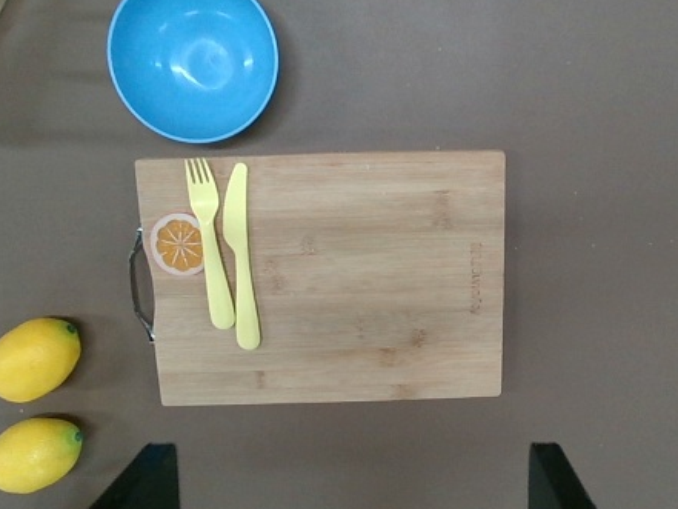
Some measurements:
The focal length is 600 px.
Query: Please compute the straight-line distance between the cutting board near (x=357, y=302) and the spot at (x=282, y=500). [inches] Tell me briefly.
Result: About 9.0 inches.
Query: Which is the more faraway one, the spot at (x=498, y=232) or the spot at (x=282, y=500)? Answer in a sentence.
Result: The spot at (x=282, y=500) is more distant.
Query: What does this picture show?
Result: A wooden cutting board with a pale yellow fork and knife and an orange citrus slice on it lies on a grey surface, with a bowl above it, yellow lemons to the left and two dark gripper fingers at the bottom edge.
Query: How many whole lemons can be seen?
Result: There are two whole lemons.
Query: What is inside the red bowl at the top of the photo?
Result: The bowl at the top is blue, not red, and it is empty.
